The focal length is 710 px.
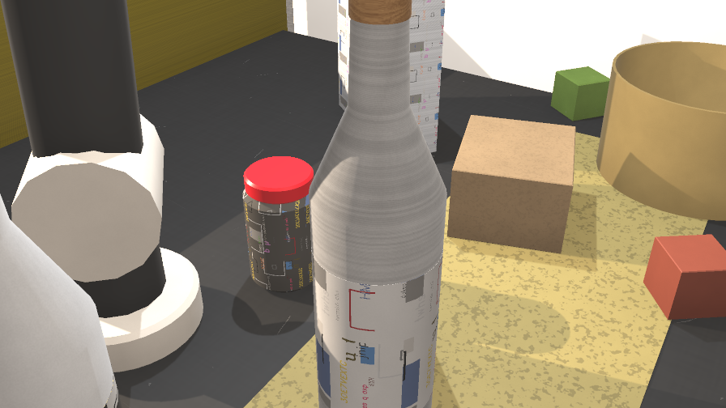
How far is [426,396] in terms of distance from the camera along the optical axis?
447 millimetres

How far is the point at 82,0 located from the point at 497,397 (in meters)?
0.378

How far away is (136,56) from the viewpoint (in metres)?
0.962

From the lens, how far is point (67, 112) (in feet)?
1.451

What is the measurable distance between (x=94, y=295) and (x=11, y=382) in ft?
0.859

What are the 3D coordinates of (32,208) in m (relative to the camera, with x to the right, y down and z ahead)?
(-0.211, 0.003, 0.454)

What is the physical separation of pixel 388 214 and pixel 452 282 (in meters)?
0.277

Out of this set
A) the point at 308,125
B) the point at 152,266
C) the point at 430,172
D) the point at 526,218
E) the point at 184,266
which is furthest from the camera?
the point at 308,125

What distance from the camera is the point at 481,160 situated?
654 mm

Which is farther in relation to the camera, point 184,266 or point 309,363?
point 184,266

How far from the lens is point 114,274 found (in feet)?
1.619

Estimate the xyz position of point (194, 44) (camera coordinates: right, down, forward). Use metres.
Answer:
(-0.248, -0.234, 1.044)

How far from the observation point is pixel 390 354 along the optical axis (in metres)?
0.405

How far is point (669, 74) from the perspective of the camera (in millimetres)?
825

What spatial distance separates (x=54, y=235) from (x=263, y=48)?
710mm

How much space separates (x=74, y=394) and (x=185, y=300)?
26.1cm

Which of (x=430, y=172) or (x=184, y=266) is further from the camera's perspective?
(x=184, y=266)

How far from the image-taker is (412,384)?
1.401ft

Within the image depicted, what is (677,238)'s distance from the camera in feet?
1.939

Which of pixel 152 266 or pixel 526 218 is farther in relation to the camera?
pixel 526 218

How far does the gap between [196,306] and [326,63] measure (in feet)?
1.945

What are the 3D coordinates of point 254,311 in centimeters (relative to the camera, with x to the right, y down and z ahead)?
(-9.0, 8.9, 58.9)

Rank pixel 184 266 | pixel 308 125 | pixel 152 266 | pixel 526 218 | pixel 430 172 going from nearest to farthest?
pixel 430 172
pixel 152 266
pixel 184 266
pixel 526 218
pixel 308 125
